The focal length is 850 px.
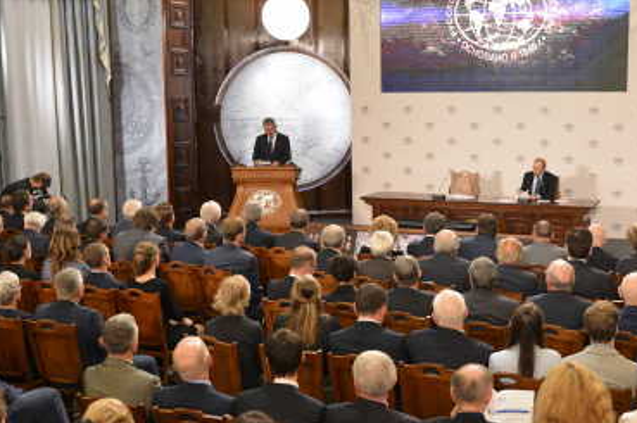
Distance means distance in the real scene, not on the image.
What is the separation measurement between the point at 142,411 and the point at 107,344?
564 mm

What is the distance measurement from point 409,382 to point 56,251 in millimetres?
3538

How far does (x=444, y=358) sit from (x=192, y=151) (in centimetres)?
1039

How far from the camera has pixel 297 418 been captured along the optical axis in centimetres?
398

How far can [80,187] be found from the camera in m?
14.0

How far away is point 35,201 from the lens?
1170 centimetres

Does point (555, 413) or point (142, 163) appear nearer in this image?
point (555, 413)

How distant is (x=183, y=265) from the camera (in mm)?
7257

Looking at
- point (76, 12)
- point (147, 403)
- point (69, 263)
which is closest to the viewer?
point (147, 403)

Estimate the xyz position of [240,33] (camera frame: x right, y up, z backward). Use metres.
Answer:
(-1.32, 3.08, -14.93)

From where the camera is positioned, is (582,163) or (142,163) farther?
(142,163)

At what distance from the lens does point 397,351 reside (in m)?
4.98

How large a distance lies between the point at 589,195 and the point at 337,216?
4.76 m

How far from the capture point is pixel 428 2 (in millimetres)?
12662

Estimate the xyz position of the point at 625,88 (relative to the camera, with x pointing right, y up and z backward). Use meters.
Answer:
(4.28, 1.71, -11.46)

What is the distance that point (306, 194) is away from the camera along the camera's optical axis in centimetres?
1510

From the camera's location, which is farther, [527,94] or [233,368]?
[527,94]

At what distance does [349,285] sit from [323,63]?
9336 mm

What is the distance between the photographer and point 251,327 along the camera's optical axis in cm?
536

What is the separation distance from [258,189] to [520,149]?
386 centimetres

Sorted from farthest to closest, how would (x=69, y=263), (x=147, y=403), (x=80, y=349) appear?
(x=69, y=263) → (x=80, y=349) → (x=147, y=403)

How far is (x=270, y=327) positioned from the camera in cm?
617

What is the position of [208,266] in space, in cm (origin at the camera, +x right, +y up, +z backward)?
(-89, -45, -716)
